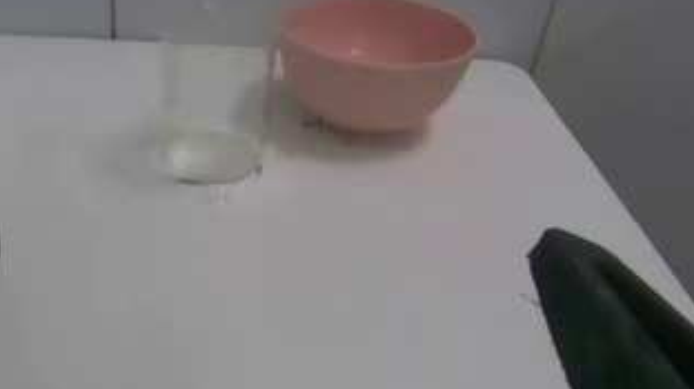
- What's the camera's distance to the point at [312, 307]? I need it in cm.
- 39.9 cm, roughly.
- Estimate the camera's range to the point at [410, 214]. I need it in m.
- It's 0.492 m away.
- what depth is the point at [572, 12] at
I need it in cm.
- 72.5 cm, roughly.
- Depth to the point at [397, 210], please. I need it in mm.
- Roughly 495 mm.
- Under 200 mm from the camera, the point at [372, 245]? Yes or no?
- No
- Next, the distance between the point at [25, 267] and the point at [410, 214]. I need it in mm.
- Just about 247 mm.
